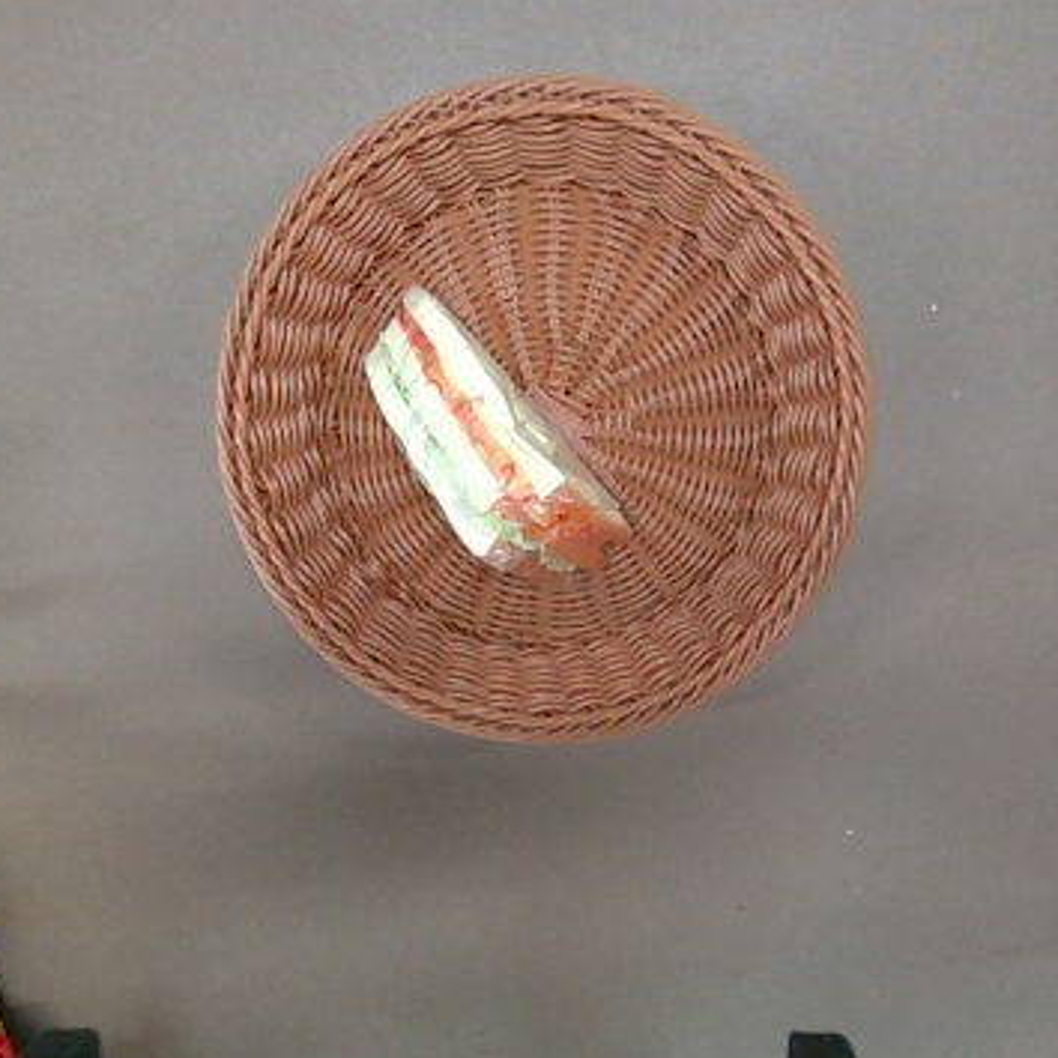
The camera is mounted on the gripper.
> Splitting the image down the middle and listing items per half, on which half's list, right or left, does the round wicker basket at (x=709, y=578) not appear?
left
> Pushing the round wicker basket at (x=709, y=578) leftward: does that bring it nearer the image centre?
yes
> In a smallest-to-largest lineup, would putting the round wicker basket at (x=709, y=578) after the sandwich be a mistake?
no
